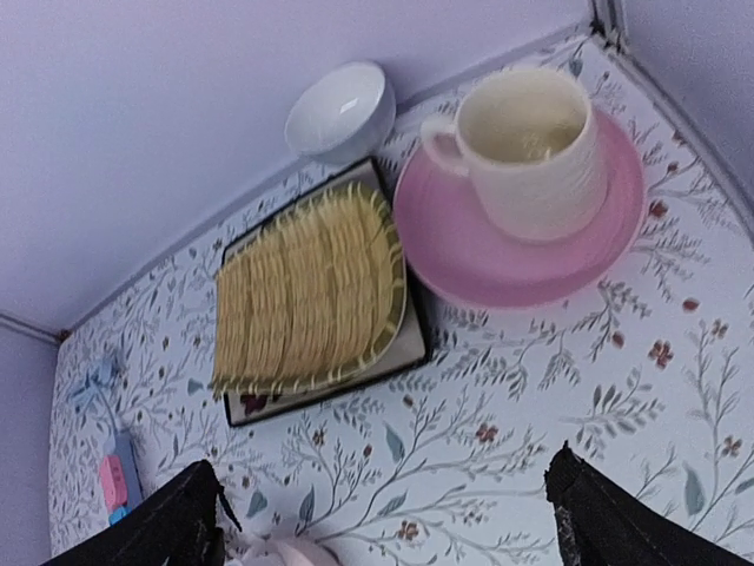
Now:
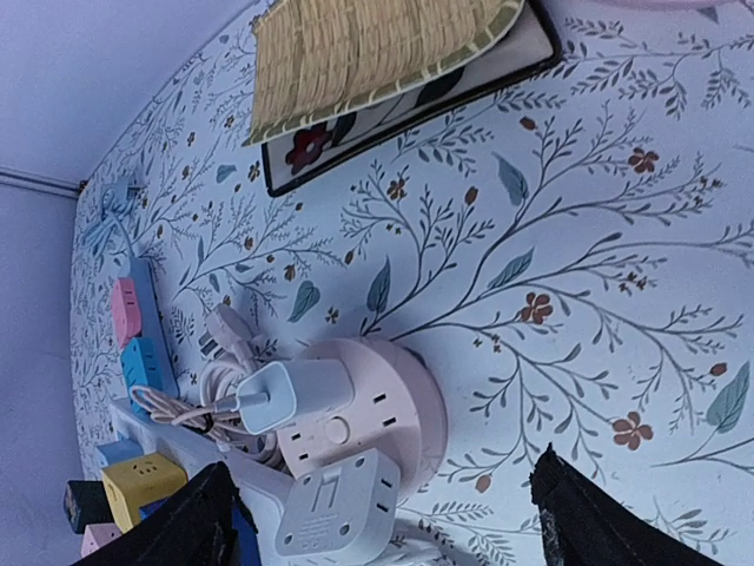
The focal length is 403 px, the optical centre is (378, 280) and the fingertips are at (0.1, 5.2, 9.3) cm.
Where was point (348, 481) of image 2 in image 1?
out of view
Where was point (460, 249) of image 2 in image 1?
[359, 487]
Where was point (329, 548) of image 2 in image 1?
out of view
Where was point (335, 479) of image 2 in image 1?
out of view
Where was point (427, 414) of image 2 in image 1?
out of view
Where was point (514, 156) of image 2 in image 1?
[397, 425]
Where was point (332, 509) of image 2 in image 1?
out of view
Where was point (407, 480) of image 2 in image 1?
out of view
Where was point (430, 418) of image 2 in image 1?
out of view
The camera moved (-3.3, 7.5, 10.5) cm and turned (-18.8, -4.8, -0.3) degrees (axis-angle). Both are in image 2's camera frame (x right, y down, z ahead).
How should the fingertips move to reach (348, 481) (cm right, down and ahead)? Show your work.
Same point in image 1: out of view, so can't triangulate
Estimated depth: about 17.0 cm
Right of the camera: about -1.4 cm
Down from the camera: about 9.3 cm
Offset = (right, down, depth) - fingertips = (-1.4, 9.3, 17.0) - (0.1, 5.2, 9.3) = (-1.5, 4.1, 7.7) cm
Would closing now pinch that exact spot? no
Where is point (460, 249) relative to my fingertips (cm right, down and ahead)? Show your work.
Same point in image 1: (359, 487)
Lens distortion: too large to triangulate
Estimated depth: about 20.8 cm
Right of the camera = (x - centre x) * depth / focal length = (460 - 378) * 20.8 / 403 = 4.2 cm
Down from the camera = (y - centre y) * depth / focal length = (249 - 280) * 20.8 / 403 = -1.6 cm
Offset = (right, down, depth) - fingertips = (4.2, -1.6, 20.8) - (0.1, 5.2, 9.3) = (4.1, -6.8, 11.5) cm
Would closing now pinch that exact spot? no
